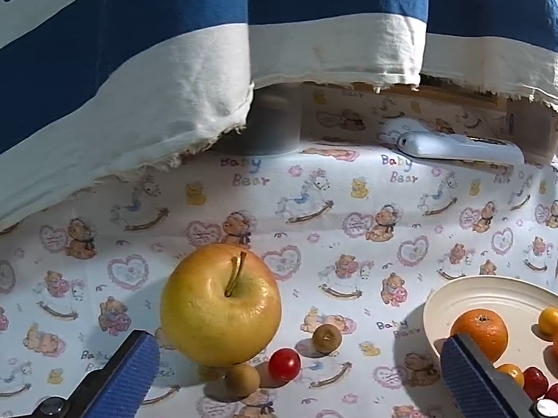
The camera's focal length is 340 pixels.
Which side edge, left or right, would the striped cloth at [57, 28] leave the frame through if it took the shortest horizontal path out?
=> left
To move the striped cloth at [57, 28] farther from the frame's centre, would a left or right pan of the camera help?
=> right
